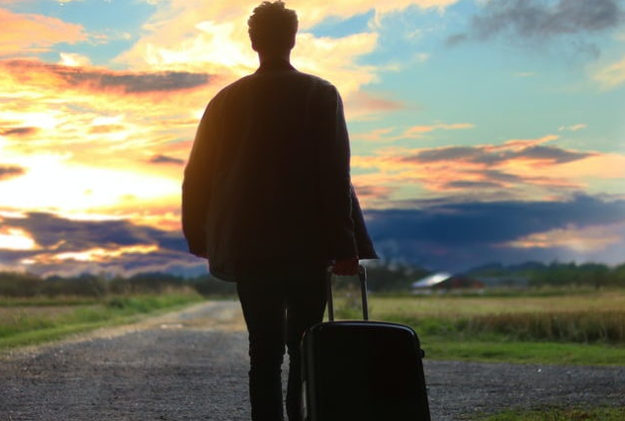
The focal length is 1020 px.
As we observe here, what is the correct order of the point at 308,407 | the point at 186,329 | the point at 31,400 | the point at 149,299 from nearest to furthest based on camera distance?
the point at 308,407 → the point at 31,400 → the point at 186,329 → the point at 149,299

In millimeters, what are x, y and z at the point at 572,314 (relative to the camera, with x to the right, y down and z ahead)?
(5499, 2210, 21724)

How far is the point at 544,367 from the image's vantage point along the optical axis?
47.0 ft

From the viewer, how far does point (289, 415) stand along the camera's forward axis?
17.5ft

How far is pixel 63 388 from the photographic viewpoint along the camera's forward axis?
10.8 meters

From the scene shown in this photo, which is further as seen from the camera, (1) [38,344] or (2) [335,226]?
(1) [38,344]

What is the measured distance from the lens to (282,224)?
493 centimetres

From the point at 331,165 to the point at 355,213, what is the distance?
342 millimetres

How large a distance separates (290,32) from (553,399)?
6.21 metres

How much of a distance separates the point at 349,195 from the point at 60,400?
5682mm

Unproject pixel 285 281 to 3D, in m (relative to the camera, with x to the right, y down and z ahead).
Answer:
(-0.13, 0.35, 5.01)

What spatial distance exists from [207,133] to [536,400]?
599cm

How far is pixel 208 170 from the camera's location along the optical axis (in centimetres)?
529

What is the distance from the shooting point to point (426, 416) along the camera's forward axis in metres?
4.79

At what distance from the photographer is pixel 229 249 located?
4.96 m

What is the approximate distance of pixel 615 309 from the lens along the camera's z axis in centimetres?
2280

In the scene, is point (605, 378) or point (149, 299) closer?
point (605, 378)

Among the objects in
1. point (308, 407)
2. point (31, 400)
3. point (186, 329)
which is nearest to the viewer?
point (308, 407)

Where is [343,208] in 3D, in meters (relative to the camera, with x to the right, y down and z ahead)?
(0.15, -0.01, 5.02)

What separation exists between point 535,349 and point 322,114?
13.3m

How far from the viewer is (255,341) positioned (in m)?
5.09

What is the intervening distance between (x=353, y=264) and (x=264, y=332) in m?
0.56
